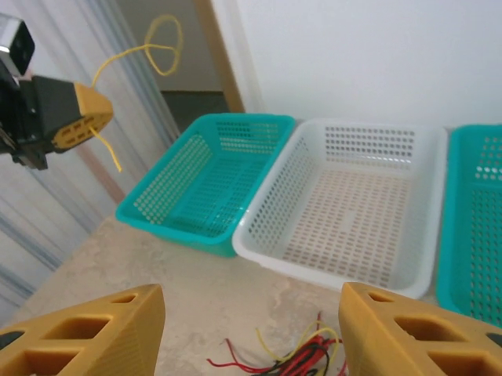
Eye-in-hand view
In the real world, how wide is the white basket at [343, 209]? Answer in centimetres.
It's about 26.6 cm across.
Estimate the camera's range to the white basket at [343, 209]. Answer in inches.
I'd say 22.7 in.
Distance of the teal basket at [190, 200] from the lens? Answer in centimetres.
The depth is 71.3 cm.
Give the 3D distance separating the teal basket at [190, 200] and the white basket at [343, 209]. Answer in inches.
Around 13.4 in, point to point.
